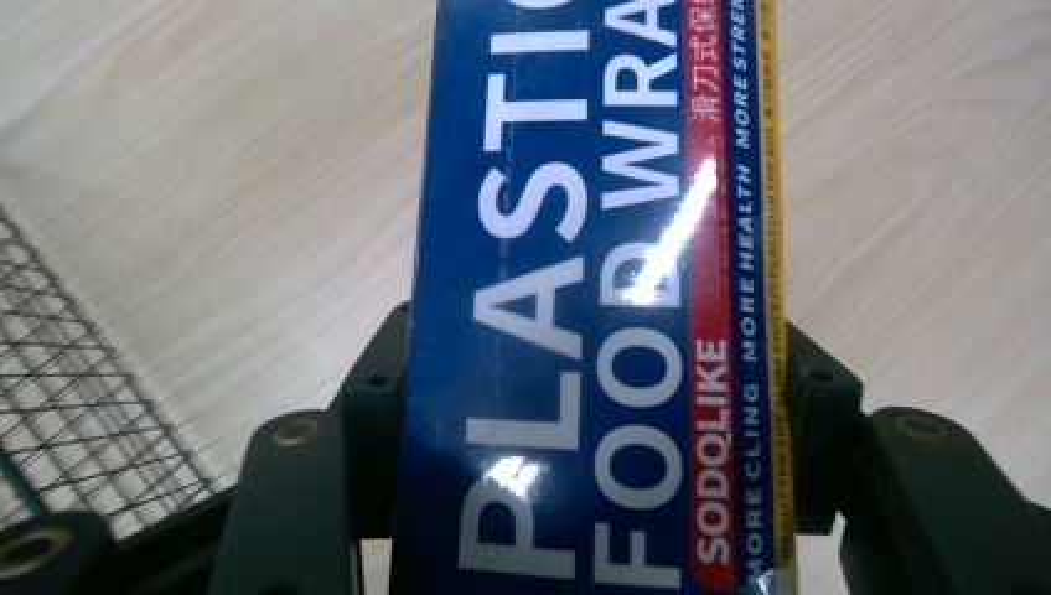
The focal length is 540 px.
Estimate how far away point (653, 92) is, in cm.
7.6
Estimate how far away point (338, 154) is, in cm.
23.1
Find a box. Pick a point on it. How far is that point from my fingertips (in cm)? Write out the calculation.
Where the fingertips would meet: at (571, 333), depth ≈ 11.4 cm
Box: at (596, 472), depth ≈ 6.8 cm
Ahead = object depth - fingertip depth = 6.8 - 11.4 = -4.6 cm
Right of the fingertips ≈ -0.1 cm
Down from the fingertips ≈ 1.5 cm
Distance = √(ahead² + right² + down²) = √((-4.6)² + (-0.1)² + 1.5²) = 4.8 cm
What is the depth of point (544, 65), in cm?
7.8
